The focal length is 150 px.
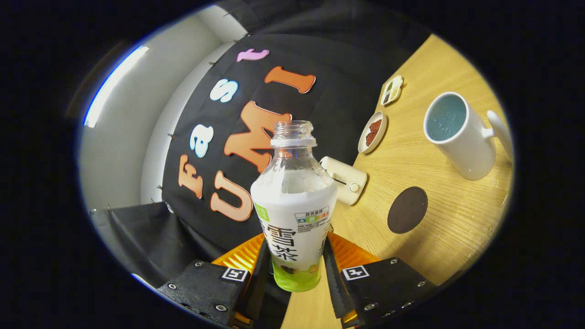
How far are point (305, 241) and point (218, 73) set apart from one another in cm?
130.7

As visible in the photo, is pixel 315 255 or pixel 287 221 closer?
pixel 287 221

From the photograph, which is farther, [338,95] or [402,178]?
[338,95]

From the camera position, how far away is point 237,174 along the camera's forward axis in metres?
0.777

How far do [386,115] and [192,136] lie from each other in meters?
1.157

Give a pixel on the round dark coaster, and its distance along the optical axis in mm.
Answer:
[408,210], 200 mm

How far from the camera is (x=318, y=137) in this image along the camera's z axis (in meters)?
0.701

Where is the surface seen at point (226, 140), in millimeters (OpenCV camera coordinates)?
(-405, -201, 777)

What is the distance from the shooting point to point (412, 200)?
202 mm

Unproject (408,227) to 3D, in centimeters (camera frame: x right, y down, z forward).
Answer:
(18.2, 10.7, 17.5)

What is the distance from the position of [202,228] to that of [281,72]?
1.322 metres

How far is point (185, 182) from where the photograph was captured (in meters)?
0.877

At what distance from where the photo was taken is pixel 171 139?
0.923 m

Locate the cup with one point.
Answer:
(457, 135)

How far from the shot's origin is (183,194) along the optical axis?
2.915 ft

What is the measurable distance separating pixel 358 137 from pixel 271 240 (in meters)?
0.705

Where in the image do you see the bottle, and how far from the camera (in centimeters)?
(292,205), 8.2 centimeters

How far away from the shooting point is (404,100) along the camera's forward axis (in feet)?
1.211

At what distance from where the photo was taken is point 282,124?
9.2cm

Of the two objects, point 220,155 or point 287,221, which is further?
point 220,155
